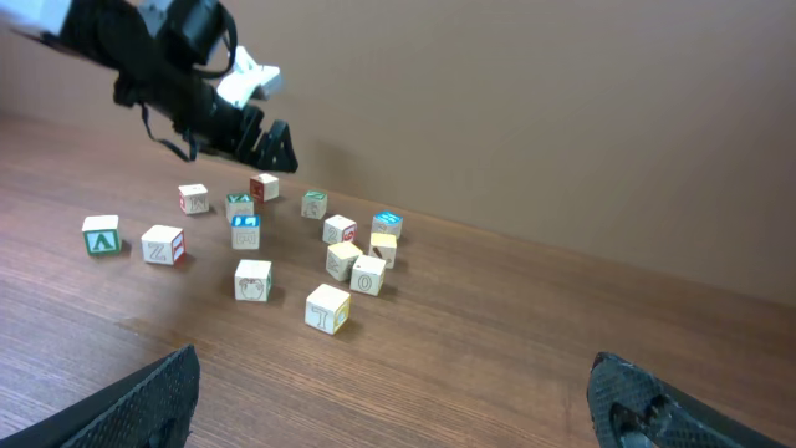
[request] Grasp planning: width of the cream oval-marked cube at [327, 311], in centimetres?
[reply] 4.0 centimetres
